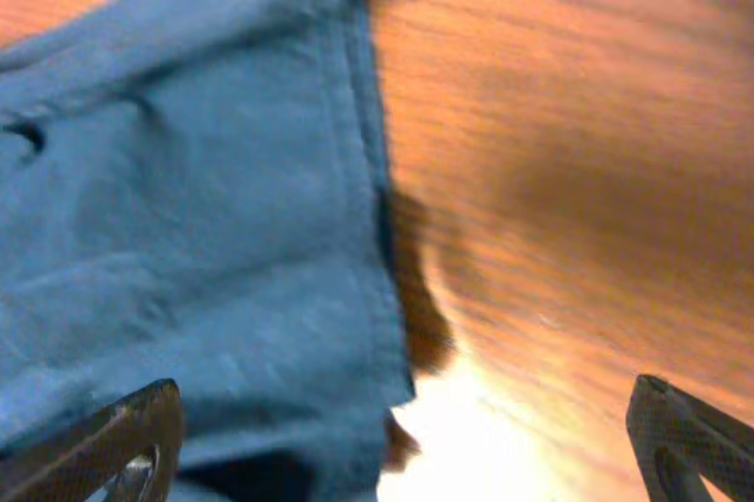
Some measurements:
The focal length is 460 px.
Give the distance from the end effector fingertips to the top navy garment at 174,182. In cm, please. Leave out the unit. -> 17.0
